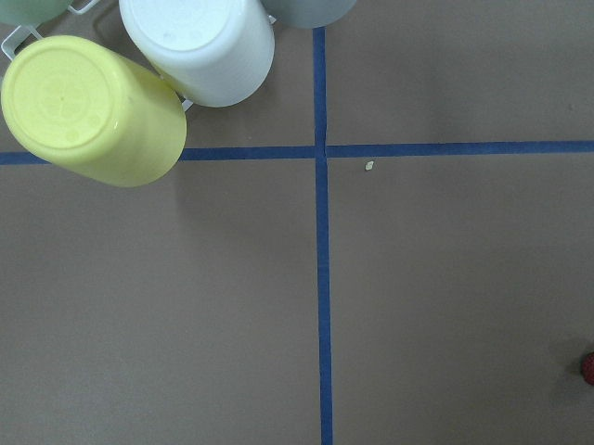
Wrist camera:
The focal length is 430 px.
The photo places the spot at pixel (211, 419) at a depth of thirty-six centimetres.
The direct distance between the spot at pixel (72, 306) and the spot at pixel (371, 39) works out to thirty-two centimetres.
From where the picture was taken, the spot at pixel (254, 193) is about thirty-five centimetres away.
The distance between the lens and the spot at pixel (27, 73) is nineteen centimetres.
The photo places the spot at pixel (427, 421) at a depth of thirty-six centimetres.
